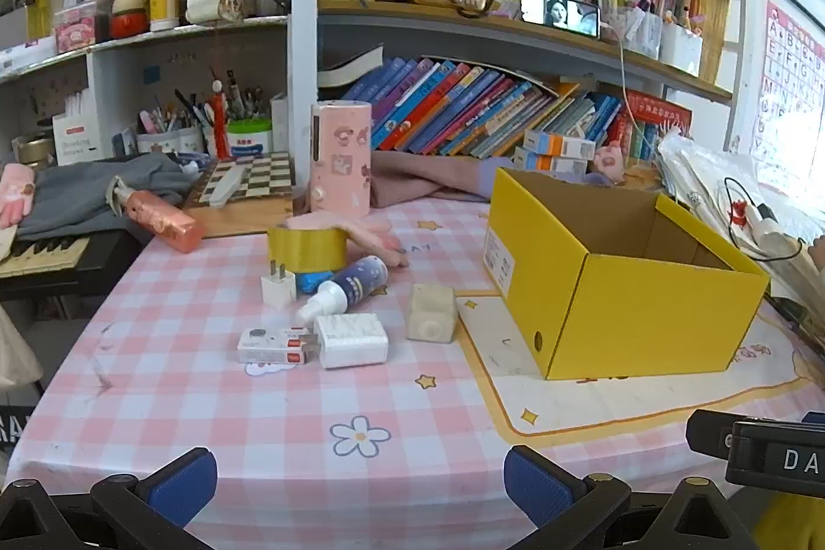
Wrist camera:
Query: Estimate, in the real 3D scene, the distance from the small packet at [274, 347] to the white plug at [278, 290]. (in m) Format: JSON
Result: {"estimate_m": 0.082}
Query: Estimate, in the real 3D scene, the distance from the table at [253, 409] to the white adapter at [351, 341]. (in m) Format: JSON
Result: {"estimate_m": 0.091}
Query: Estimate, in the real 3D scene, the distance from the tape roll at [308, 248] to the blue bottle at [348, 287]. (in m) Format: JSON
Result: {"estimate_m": 0.061}
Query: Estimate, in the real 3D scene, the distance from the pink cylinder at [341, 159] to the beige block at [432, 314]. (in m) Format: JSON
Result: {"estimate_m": 0.292}
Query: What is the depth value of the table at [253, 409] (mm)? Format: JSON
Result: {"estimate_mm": 313}
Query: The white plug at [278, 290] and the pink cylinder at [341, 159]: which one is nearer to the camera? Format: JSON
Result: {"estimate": "white plug"}
